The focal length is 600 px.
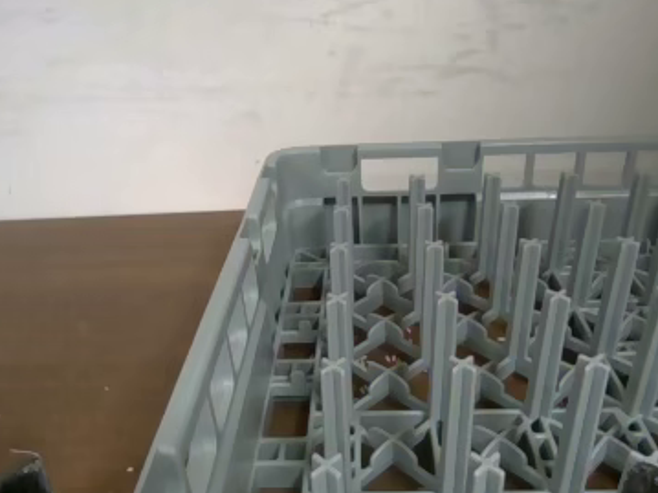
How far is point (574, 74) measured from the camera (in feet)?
1.90

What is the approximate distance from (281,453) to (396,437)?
0.06 m

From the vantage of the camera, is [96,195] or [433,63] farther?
[96,195]

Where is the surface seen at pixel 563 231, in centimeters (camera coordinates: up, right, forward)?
(1.1, 18.6, 46.9)

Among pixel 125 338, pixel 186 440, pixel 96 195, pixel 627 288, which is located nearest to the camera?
pixel 186 440

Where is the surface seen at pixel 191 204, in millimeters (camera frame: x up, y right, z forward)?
(44, -146, 639)

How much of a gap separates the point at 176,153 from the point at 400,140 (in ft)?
0.75

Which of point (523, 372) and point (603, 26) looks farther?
point (603, 26)

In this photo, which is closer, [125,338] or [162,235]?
[125,338]

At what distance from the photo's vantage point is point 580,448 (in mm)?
255

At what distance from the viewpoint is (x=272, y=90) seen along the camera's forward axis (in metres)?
0.59

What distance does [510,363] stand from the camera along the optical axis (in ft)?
1.19

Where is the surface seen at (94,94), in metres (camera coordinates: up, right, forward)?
(0.148, -0.229, 0.588)

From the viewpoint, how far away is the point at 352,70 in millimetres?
578

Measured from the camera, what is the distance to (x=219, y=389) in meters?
0.25

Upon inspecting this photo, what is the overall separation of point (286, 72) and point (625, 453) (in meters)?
0.44

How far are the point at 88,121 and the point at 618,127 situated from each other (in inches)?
20.95

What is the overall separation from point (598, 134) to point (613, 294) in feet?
1.00

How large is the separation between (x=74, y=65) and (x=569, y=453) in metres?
0.54

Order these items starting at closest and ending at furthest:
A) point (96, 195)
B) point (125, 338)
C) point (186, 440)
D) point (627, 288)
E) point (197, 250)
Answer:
1. point (186, 440)
2. point (627, 288)
3. point (125, 338)
4. point (197, 250)
5. point (96, 195)

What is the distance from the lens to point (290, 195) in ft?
1.55

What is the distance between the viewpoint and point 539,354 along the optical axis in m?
0.30

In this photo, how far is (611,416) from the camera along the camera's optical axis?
1.021 feet
